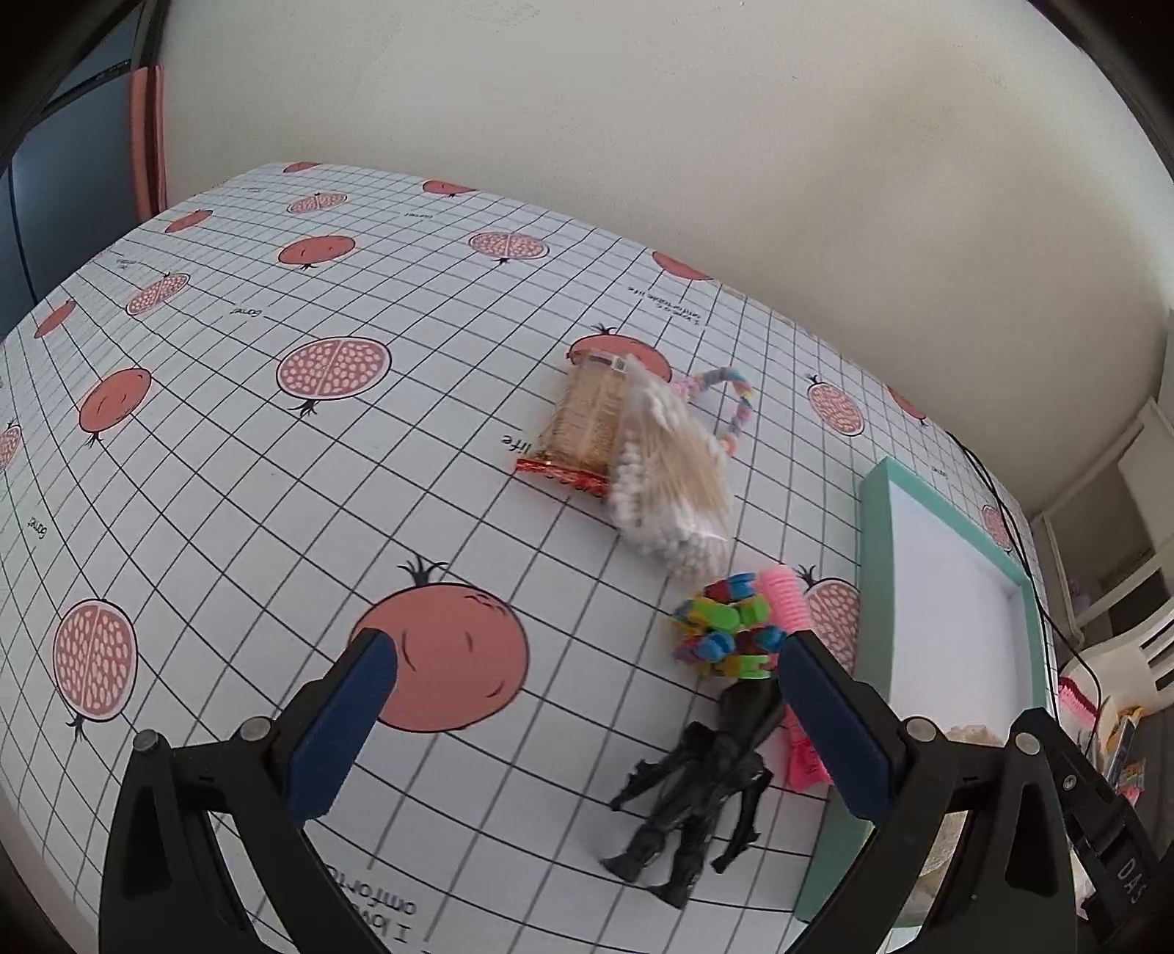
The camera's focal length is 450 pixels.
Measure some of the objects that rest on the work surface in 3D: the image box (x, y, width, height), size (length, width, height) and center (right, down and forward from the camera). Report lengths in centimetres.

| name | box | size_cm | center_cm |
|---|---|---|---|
| black toy figure | [602, 679, 183, 230] | [9.3, 5.6, 2.8] | [4.1, 11.6, 13.5] |
| cotton swab bag | [608, 357, 125, 222] | [8.2, 6.0, 4.9] | [3.9, 0.1, 21.0] |

